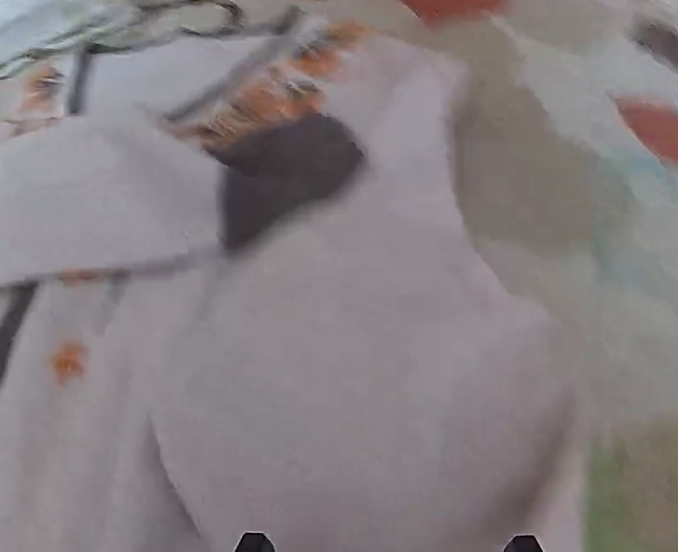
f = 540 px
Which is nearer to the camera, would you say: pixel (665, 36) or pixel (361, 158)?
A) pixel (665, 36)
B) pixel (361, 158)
B

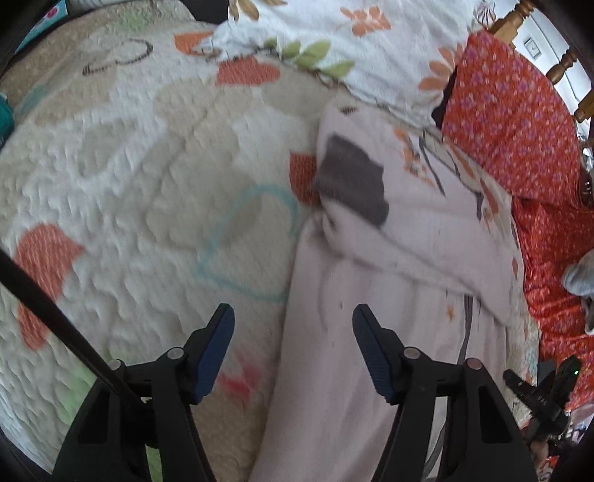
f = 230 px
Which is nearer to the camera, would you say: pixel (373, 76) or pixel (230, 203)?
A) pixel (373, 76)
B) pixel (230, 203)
B

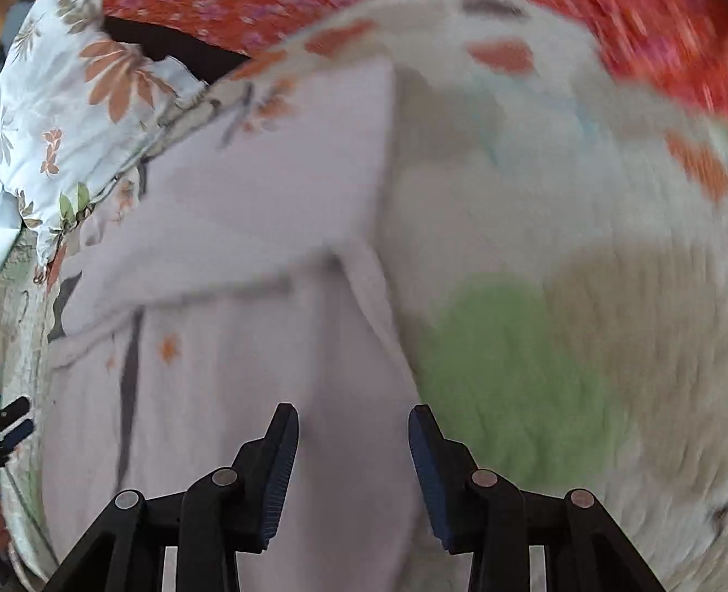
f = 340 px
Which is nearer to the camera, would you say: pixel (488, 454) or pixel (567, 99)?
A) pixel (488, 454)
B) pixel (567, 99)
A

